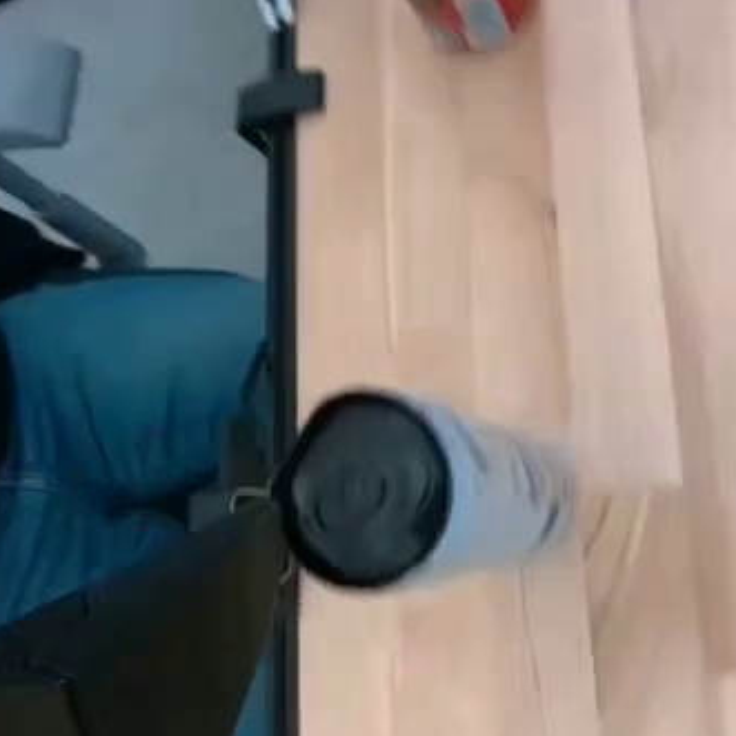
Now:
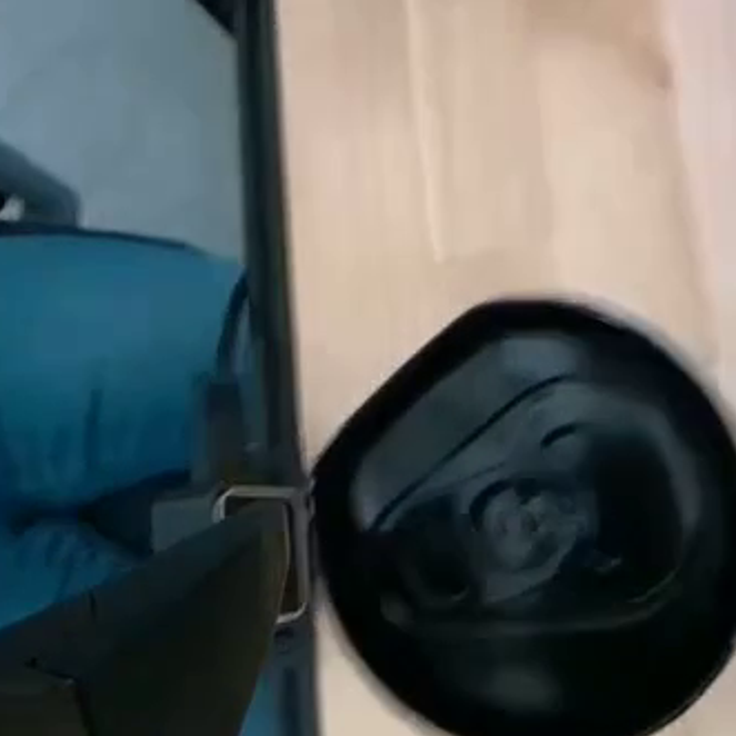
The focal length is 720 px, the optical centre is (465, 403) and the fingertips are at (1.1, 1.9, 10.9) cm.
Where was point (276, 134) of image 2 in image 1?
[292, 241]
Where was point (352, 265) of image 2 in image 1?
[337, 336]
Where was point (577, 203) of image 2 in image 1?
[487, 297]
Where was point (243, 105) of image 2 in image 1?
[271, 218]
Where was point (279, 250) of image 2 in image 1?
[289, 322]
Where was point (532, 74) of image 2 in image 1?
[465, 206]
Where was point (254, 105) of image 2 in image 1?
[278, 221]
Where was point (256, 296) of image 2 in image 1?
[272, 353]
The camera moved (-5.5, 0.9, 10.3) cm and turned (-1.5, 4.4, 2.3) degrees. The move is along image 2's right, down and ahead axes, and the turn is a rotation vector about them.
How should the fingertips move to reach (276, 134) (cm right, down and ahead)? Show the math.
Match in image 1: (292, 241)
Lens distortion: small
Without the rotation = (292, 241) rotated by (1.5, -4.4, -2.3) degrees = (224, 226)
Disparity in y = 226 - 134 = 92 px
Pixels from centre = 226 - 403 = -177 px
Depth = (focal length × move down - pixels from centre × move ahead) / disparity = (720 × 0.9 - (-177) × 10.3) / 92 = (648 - (-1823.1)) / 92 = 2471.1 / 92 = 26.9 cm
Right of the camera = (x - centre x) × depth / focal length = (276 - 465) × 26.9 / 720 = -7.1 cm
Down from the camera = (y - centre y) × depth / focal length = (134 - 403) × 26.9 / 720 = -10.1 cm
From the fingertips = (right, down, depth) - fingertips = (-7.1, -10.1, 26.9) - (1.1, 1.9, 10.9) = (-8.2, -12.0, 16.0) cm
Between the fingers? no
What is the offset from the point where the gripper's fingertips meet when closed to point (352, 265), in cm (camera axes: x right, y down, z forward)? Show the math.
Match in image 1: (337, 336)
Lens distortion: small
Without the rotation = (337, 336) rotated by (1.5, -4.4, -2.3) degrees = (276, 322)
Disparity in x = 276 - 352 = -76 px
Pixels from centre = 276 - 465 = -189 px
Depth = (focal length × move right - pixels from centre × move ahead) / disparity = (720 × (-5.5) - (-189) × 10.3) / (-76) = (-3960 - (-1946.7)) / (-76) = -2013.3 / (-76) = 26.5 cm
Right of the camera = (x - centre x) × depth / focal length = (352 - 465) × 26.5 / 720 = -4.2 cm
Down from the camera = (y - centre y) × depth / focal length = (265 - 403) × 26.5 / 720 = -5.1 cm
From the fingertips = (right, down, depth) - fingertips = (-4.2, -5.1, 26.5) - (1.1, 1.9, 10.9) = (-5.3, -7.0, 15.6) cm
Between the fingers? no
